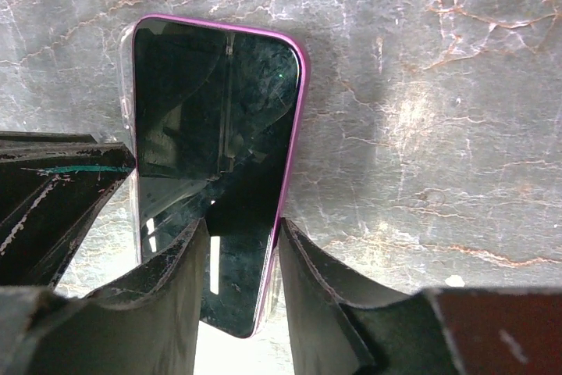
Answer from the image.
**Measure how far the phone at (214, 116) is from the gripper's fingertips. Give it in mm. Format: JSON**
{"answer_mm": 50}

